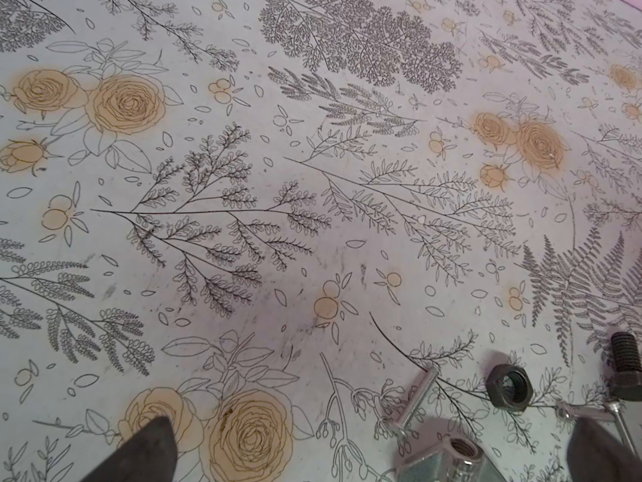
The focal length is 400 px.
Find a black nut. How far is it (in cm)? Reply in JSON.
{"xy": [508, 381], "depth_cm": 21.9}
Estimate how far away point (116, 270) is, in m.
0.196
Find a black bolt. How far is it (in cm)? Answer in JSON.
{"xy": [631, 384], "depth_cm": 22.4}
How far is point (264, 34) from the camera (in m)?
0.280
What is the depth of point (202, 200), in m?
0.220
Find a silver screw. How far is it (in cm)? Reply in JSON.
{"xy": [400, 421], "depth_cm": 19.8}
